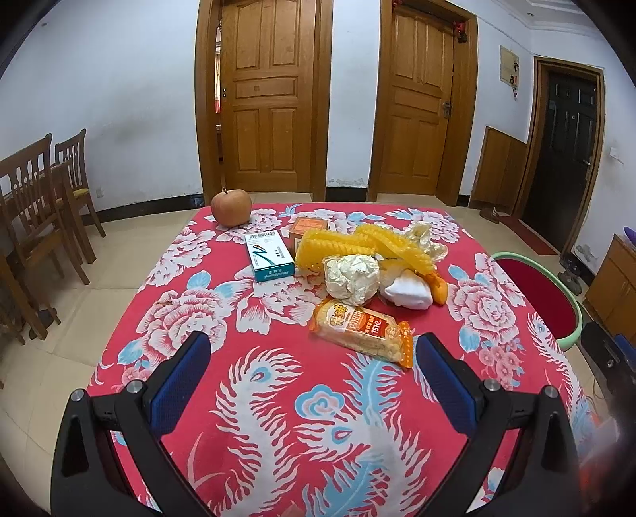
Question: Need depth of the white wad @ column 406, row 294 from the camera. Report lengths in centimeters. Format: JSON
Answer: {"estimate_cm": 22.6}

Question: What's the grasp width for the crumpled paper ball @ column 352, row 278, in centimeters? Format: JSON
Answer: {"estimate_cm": 5.1}

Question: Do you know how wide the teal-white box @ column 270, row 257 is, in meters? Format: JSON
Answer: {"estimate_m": 0.050}

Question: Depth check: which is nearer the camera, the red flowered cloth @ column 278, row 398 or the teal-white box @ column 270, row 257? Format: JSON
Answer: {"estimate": "red flowered cloth"}

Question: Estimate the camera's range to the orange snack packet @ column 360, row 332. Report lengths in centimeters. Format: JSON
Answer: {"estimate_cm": 20.5}

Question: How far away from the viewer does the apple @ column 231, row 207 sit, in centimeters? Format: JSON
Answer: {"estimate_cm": 37.0}

